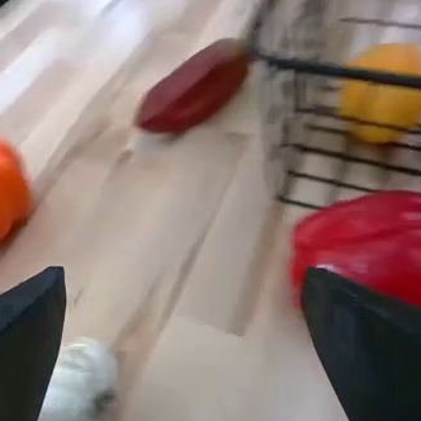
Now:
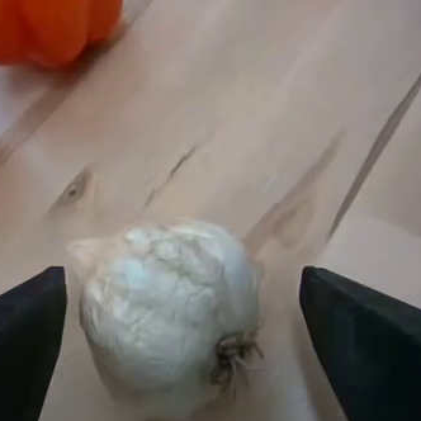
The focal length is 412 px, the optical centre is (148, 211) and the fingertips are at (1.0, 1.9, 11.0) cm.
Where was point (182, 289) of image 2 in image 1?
[74, 375]
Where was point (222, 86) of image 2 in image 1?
[99, 244]
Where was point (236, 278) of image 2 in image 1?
[102, 365]
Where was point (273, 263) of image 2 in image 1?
[132, 349]
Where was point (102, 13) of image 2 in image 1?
[20, 207]
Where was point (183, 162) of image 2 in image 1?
[79, 297]
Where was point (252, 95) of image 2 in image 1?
[116, 249]
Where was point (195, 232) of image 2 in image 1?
[80, 344]
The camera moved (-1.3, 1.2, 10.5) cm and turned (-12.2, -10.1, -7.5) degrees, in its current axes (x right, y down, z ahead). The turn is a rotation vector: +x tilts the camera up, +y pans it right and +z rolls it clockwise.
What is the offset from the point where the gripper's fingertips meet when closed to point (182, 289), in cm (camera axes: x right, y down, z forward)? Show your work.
Same point in image 1: (74, 375)
Lens distortion: small
Without the rotation = (74, 375) rotated by (12.2, 10.1, 7.5) degrees = (136, 273)
Parallax in x = 136 - 182 = -46 px
Pixels from centre = 136 - 148 = -12 px
Depth = (focal length × move right - pixels from centre × move ahead) / parallax = (412 × (-1.3) - (-12) × 10.5) / (-46) = (-535.6 - (-126)) / (-46) = -409.6 / (-46) = 8.9 cm
Right of the camera = (x - centre x) × depth / focal length = (182 - 148) × 8.9 / 412 = 0.7 cm
Down from the camera = (y - centre y) × depth / focal length = (289 - 211) × 8.9 / 412 = 1.7 cm
Offset = (right, down, depth) - fingertips = (0.7, 1.7, 8.9) - (1.0, 1.9, 11.0) = (-0.3, -0.2, -2.1) cm
Between the fingers? yes
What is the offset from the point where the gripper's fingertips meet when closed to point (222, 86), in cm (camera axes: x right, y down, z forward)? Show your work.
Same point in image 1: (99, 244)
Lens distortion: small
Without the rotation = (99, 244) rotated by (12.2, 10.1, 7.5) degrees = (174, 154)
Parallax in y = 154 - 86 = 68 px
Pixels from centre = 154 - 211 = -57 px
Depth = (focal length × move down - pixels from centre × move ahead) / parallax = (412 × 1.2 - (-57) × 10.5) / 68 = (494.4 - (-598.5)) / 68 = 1092.9 / 68 = 16.1 cm
Right of the camera = (x - centre x) × depth / focal length = (222 - 148) × 16.1 / 412 = 2.9 cm
Down from the camera = (y - centre y) × depth / focal length = (86 - 211) × 16.1 / 412 = -4.9 cm
Offset = (right, down, depth) - fingertips = (2.9, -4.9, 16.1) - (1.0, 1.9, 11.0) = (1.9, -6.8, 5.1) cm
Between the fingers? no
